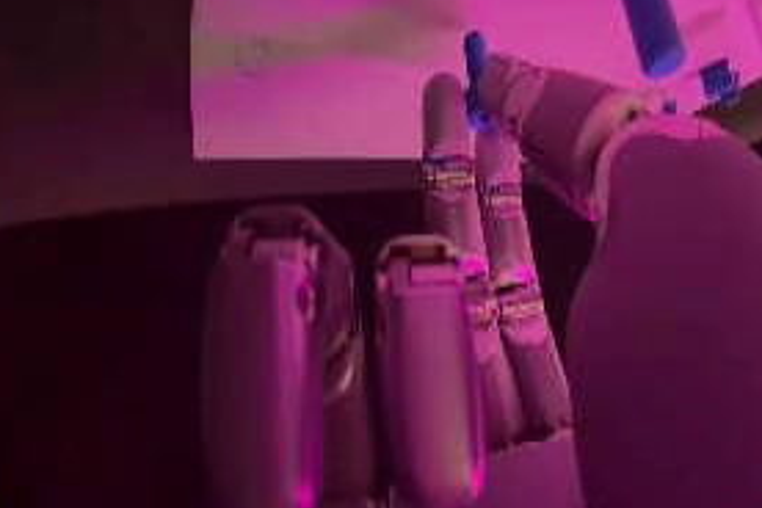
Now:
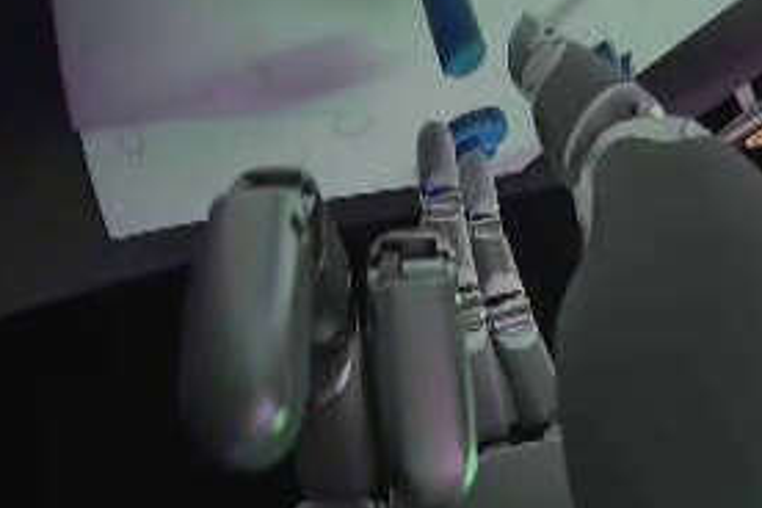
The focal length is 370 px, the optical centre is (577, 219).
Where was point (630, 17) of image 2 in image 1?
[750, 41]
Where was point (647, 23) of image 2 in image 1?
[761, 48]
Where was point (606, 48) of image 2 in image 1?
[724, 64]
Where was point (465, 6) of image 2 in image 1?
[671, 14]
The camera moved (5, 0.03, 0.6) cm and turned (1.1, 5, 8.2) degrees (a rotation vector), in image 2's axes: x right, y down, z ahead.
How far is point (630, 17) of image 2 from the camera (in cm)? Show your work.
In image 1: (750, 41)
Lens distortion: too large to triangulate
Depth by eye ≈ 23.7 cm
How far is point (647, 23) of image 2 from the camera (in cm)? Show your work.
In image 1: (761, 48)
Lens distortion: too large to triangulate
Depth by eye ≈ 25.5 cm
